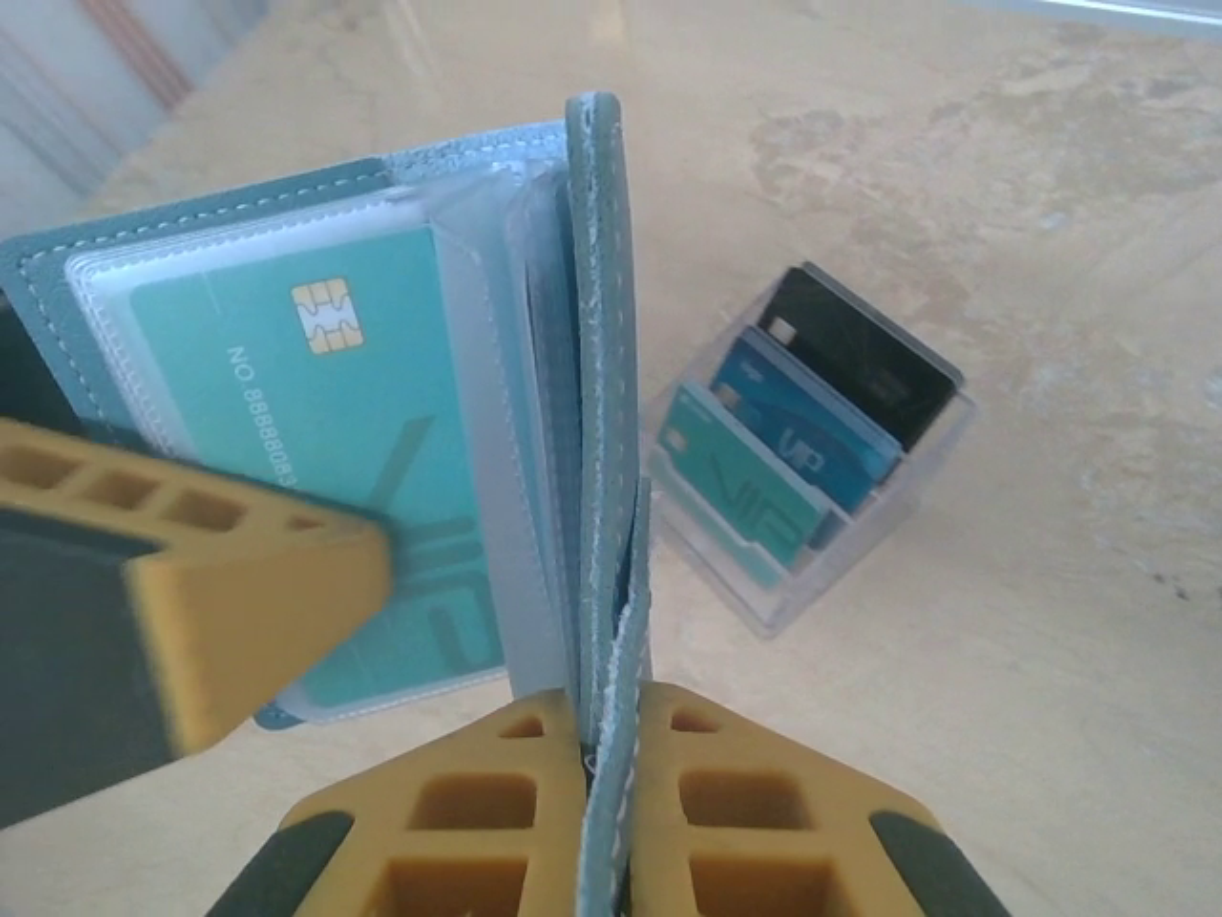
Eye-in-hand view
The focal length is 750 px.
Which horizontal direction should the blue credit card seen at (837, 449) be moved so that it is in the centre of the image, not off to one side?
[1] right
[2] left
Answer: 2
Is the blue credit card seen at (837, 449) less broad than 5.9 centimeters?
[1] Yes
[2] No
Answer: 1
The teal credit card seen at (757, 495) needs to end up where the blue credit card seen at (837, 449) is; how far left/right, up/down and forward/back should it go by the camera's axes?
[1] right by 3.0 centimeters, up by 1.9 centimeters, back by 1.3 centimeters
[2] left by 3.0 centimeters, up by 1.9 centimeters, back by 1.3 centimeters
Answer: 1
